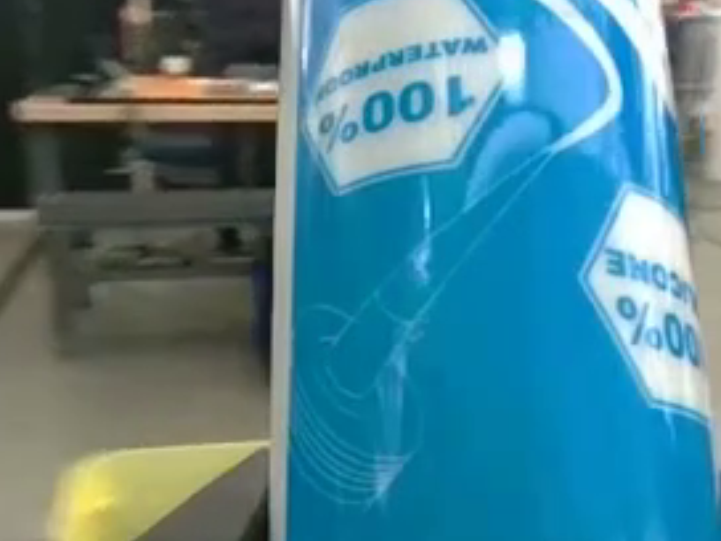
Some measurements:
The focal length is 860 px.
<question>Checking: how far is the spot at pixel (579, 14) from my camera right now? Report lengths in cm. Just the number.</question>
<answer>9.3</answer>
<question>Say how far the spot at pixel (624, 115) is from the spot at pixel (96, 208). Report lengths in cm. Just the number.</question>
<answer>283.2</answer>
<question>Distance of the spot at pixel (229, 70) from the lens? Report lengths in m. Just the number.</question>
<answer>3.088</answer>
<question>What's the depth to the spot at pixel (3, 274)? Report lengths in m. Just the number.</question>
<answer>3.812</answer>
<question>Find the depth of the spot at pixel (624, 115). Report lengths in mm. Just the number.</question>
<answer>90</answer>
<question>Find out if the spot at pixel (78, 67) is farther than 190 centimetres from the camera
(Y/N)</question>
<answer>Y</answer>
